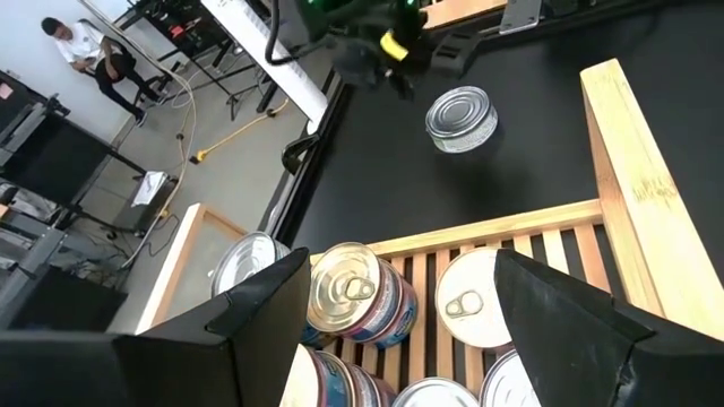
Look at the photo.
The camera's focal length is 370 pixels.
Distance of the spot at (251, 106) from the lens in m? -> 3.12 m
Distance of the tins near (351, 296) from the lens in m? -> 0.32 m
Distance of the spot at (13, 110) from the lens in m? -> 2.34 m
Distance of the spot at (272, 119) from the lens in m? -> 2.79 m
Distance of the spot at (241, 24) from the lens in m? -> 1.77 m
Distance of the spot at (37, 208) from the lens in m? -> 2.69 m
